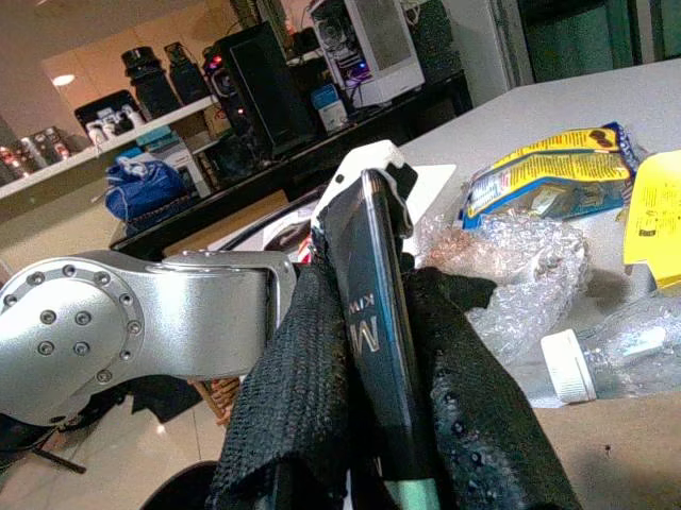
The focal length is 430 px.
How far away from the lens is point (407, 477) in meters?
0.058

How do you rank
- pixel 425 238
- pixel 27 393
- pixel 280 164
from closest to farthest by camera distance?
pixel 27 393
pixel 425 238
pixel 280 164

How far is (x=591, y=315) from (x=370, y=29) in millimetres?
1198

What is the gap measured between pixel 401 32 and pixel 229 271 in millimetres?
1266

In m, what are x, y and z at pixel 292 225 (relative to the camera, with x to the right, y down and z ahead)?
(-0.063, -0.031, 0.574)

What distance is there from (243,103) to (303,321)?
121.8 cm

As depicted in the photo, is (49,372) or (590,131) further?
(590,131)

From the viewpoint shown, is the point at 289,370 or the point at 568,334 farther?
the point at 568,334

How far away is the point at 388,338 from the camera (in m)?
0.062

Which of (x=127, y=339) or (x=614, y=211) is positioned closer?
(x=127, y=339)

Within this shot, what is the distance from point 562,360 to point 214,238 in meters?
1.117

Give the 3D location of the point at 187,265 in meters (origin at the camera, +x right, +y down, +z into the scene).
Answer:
(-0.066, 0.007, 0.188)

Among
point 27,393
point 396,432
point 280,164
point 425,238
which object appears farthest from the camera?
point 280,164

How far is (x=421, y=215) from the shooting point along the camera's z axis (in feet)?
1.349

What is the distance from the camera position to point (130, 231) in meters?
1.199

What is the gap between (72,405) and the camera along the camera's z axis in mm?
184

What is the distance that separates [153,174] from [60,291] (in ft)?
4.078

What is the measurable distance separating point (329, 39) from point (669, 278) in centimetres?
143.8

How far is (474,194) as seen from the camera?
15.52 inches

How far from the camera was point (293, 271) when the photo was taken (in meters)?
0.203

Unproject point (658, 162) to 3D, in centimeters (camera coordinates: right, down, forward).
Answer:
(20.9, -5.7, 27.9)

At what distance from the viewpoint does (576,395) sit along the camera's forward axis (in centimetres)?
17.4

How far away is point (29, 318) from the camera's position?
17.3cm
